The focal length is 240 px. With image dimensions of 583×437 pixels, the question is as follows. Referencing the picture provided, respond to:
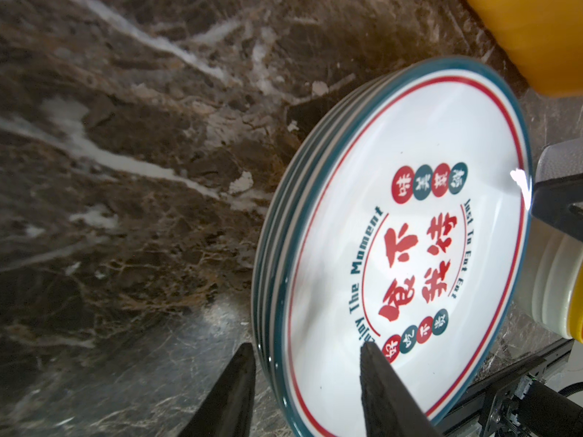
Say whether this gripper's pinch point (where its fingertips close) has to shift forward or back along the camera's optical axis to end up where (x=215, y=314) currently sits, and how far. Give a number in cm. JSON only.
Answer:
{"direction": "forward", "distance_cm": 2.6}

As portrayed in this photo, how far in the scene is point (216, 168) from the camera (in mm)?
108

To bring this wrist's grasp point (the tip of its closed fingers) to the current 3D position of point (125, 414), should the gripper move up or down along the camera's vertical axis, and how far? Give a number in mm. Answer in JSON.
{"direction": "down", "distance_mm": 29}

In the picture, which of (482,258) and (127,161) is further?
(482,258)

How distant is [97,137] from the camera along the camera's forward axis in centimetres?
8.9

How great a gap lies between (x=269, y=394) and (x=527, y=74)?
0.958 feet

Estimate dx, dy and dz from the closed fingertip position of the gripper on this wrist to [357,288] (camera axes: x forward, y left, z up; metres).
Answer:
(0.031, -0.029, 0.017)

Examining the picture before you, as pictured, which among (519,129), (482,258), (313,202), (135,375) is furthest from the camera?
(482,258)

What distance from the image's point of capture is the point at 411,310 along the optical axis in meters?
0.15

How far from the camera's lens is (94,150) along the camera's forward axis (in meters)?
0.09

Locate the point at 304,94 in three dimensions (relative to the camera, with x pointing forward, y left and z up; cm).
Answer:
(11.9, -0.7, 5.6)

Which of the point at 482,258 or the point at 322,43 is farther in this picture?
the point at 482,258

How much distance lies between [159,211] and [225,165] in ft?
0.10

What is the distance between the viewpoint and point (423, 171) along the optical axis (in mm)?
129

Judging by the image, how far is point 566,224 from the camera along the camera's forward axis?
0.423 ft

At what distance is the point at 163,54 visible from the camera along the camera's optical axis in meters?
0.09

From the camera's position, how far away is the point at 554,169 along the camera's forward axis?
0.787ft

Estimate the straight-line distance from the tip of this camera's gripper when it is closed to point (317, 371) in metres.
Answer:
0.02

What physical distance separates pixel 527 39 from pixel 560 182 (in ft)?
0.31

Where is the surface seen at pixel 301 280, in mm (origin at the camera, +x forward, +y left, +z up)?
(92, -4, -22)

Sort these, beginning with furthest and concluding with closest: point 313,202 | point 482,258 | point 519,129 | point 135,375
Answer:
point 482,258 → point 519,129 → point 135,375 → point 313,202

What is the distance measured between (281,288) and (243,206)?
4.6 cm

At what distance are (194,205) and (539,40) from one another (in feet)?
0.76

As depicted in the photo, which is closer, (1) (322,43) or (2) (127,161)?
(2) (127,161)

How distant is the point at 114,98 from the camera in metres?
0.09

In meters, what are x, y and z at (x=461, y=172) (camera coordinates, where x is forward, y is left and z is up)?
(0.144, -0.105, 0.026)

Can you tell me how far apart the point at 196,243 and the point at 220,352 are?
55mm
